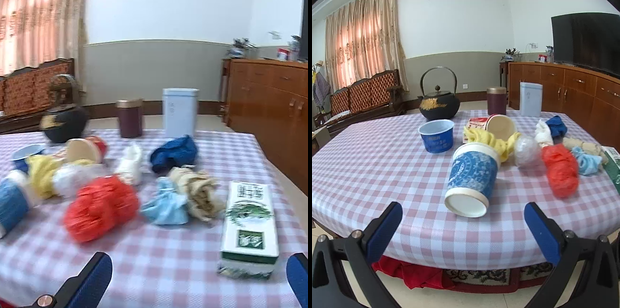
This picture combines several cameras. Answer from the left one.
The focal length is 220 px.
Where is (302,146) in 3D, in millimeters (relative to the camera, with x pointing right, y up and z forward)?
(848, 74, 1072)

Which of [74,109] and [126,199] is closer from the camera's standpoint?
[126,199]

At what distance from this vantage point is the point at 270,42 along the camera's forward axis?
1953mm

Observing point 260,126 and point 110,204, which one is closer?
point 110,204

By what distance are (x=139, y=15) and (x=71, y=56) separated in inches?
37.08

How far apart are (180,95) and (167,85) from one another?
2258 mm

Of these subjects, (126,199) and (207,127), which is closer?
(126,199)

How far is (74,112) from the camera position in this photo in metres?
0.575

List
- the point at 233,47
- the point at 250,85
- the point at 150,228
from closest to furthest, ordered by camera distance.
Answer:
the point at 150,228 → the point at 250,85 → the point at 233,47

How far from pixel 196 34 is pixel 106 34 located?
42.93 inches

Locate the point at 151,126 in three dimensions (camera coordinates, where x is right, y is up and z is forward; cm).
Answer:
(-3.1, 30.9, 241.3)

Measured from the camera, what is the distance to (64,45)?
2.376 m

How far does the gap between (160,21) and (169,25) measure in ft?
0.363

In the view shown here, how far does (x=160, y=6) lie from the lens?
2.252 m

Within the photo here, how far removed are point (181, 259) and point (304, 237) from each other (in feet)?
0.515

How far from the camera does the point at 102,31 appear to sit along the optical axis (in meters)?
2.373

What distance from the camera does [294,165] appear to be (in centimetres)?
114.6

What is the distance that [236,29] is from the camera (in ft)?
7.667

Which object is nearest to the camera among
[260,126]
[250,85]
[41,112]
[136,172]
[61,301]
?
[61,301]

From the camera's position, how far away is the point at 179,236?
0.777 ft

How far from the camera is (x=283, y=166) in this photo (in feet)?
4.192

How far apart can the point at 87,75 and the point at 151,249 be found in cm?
274.5

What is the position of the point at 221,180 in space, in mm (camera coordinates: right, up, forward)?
(111, -43, 350)
